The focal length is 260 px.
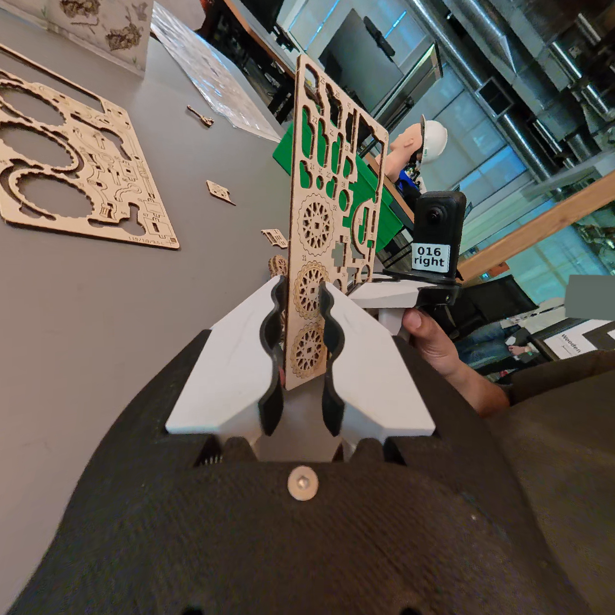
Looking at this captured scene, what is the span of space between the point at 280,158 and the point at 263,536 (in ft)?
1.799

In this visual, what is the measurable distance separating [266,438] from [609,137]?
4605 mm

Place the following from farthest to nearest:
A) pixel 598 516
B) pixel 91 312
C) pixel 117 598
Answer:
pixel 598 516, pixel 91 312, pixel 117 598

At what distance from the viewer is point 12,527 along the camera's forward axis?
86 millimetres

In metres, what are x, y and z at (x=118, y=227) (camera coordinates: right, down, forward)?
(-0.128, -0.054, 0.176)

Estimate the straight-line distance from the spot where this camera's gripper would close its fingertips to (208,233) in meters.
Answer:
0.137

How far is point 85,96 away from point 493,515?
359mm

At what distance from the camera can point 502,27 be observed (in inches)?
141.76

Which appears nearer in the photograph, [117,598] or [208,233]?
[117,598]

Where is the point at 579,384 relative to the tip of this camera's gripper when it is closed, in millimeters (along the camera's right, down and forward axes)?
(276, 92, 109)

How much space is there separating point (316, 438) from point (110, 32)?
0.439 m

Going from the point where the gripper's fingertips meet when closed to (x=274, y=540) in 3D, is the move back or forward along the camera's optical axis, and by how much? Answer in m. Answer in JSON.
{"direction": "back", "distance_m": 0.110}

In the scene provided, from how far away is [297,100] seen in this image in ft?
0.404

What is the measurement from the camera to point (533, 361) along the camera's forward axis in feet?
4.170

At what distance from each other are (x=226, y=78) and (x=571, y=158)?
5.699 m

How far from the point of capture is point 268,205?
363 millimetres

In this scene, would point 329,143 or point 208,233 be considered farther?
point 208,233

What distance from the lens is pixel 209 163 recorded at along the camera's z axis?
30.9cm

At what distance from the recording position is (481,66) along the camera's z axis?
15.483 ft

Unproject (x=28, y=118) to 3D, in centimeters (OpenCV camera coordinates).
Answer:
(-18.0, -12.2, 16.7)

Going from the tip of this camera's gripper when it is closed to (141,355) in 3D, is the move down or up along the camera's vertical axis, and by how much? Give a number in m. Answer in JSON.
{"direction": "down", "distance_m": 0.041}

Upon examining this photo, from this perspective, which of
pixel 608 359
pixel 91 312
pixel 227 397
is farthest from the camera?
pixel 608 359

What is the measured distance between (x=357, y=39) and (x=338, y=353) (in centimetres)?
686.1

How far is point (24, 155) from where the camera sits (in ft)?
0.511

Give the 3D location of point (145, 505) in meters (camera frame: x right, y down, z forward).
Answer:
(-0.029, 0.036, 0.047)

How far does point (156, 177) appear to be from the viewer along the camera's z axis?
22.8 cm

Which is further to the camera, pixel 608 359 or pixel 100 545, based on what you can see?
pixel 608 359
